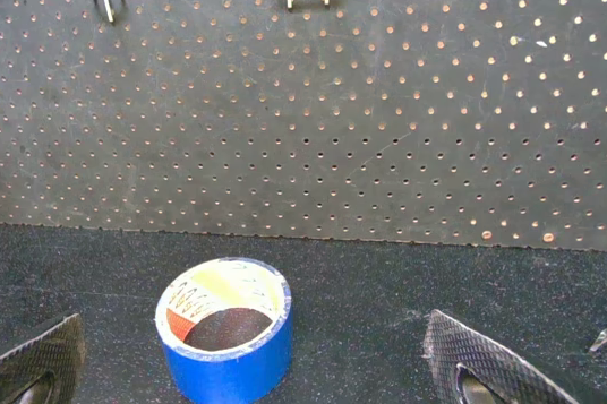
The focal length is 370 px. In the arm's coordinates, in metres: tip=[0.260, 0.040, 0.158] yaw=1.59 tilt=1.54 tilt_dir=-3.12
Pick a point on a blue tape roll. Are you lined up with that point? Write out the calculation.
Blue tape roll: pixel (225, 328)
Spot straight below the gripper: below the image
Gap right in the image ≈ -0.035 m
Gap up in the image ≈ 0.131 m
Image right, in the arm's axes = (cos(yaw), sin(yaw)) = (cos(1.59), sin(1.59)) = (-0.019, 1.000)
Image up, in the arm's axes = (-sin(yaw), cos(yaw)) = (-1.000, -0.019)
Move = gap right × image right + gap up × image up = -0.035 × (-0.019, 1.000) + 0.131 × (-1.000, -0.019) = (-0.130, -0.037) m
Goal = tip + move = (0.260, 0.040) + (-0.130, -0.037) = (0.130, 0.003) m
Distance to move = √((-0.130)² + (-0.037)²) = 0.135 m
Lined up (within 0.02 m)? 0.135 ≥ 0.02, so no
